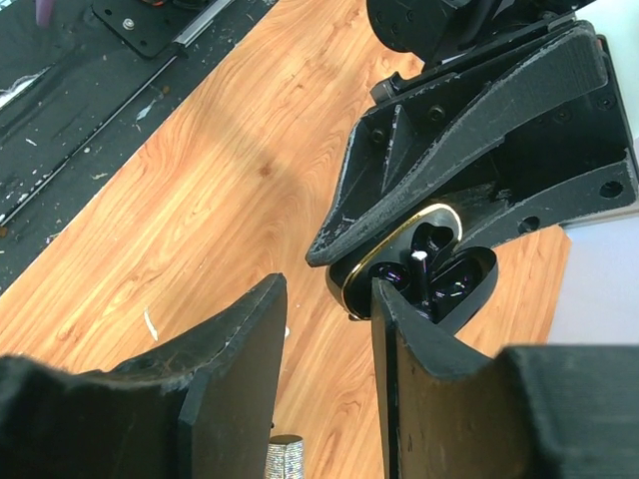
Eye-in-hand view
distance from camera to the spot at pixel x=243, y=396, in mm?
91 mm.

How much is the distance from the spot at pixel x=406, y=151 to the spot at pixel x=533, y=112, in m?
0.049 m.

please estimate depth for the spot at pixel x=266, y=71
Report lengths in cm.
53.1 cm.

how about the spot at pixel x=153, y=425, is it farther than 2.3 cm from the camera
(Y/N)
Y.

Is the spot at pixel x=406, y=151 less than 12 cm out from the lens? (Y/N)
N.

